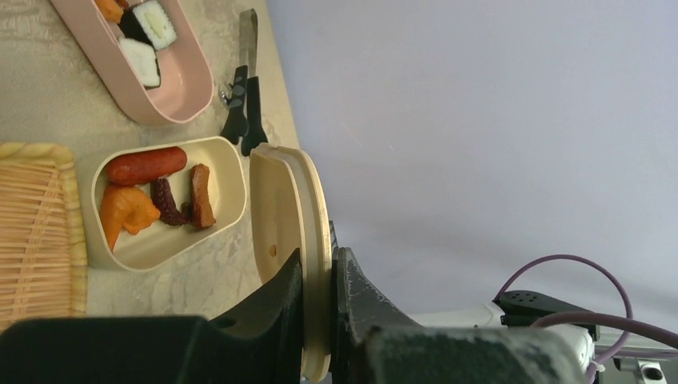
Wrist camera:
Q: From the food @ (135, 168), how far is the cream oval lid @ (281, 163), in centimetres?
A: 20.5 cm
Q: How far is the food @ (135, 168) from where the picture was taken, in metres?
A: 0.285 m
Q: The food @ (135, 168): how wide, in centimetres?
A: 2.8 cm
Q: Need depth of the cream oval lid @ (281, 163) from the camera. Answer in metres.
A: 0.144 m
